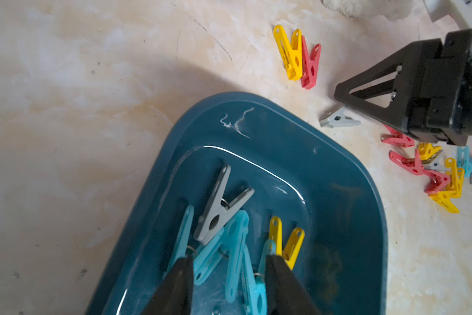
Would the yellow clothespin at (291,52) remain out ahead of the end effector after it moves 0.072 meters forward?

Yes.

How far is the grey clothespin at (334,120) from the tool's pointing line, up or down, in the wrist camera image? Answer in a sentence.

Jog 0.002 meters up.

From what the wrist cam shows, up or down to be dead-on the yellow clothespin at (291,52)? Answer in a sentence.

Head up to aim at the yellow clothespin at (291,52).

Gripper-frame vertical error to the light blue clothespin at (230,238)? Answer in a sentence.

The TCP, moving up or down in gripper coordinates to center on the light blue clothespin at (230,238), needs to go 0.039 meters down.

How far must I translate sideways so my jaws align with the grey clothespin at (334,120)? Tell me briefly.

0.114 meters to the right, roughly.

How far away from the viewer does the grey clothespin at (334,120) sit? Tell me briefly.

Looks like 0.236 meters.

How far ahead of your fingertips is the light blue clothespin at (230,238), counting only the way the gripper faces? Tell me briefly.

0.049 meters in the pointing direction.

